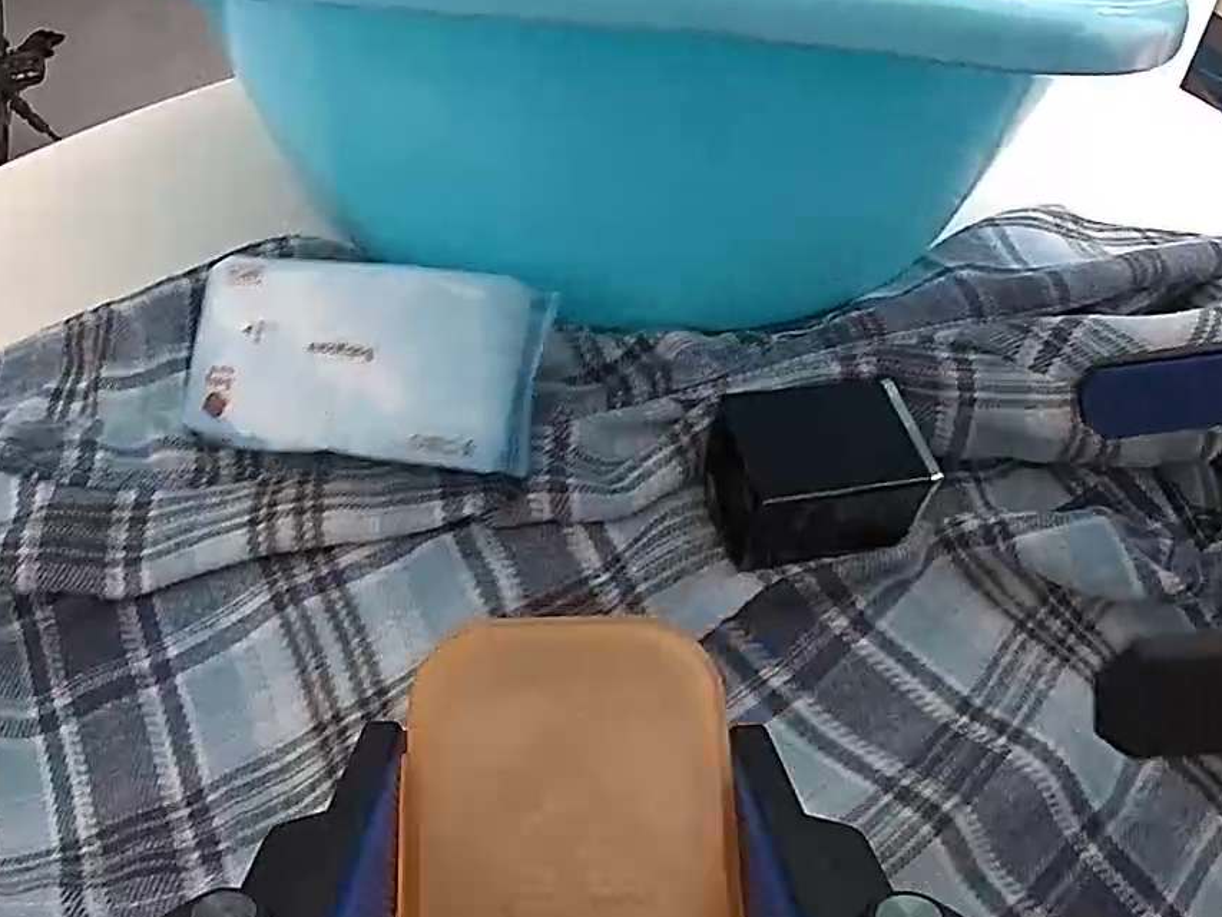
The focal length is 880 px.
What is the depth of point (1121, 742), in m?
0.099
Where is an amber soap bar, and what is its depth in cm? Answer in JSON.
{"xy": [566, 843], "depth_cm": 10.2}
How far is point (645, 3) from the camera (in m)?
0.106
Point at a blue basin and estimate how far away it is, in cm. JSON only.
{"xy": [623, 155], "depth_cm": 15.9}
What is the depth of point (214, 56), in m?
1.831
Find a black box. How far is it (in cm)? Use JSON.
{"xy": [817, 477], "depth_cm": 17.2}
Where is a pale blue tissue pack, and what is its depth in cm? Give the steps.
Position in the image: (358, 384)
Opposite edges: (358, 459), (379, 262)
Apparent size = sqrt((379 - 358)**2 + (459 - 262)**2) = 198 px
Actual size ~ 4.2 cm
Depth = focal length * actual size / apparent size = 880 * 4.2 / 198 = 18.7 cm
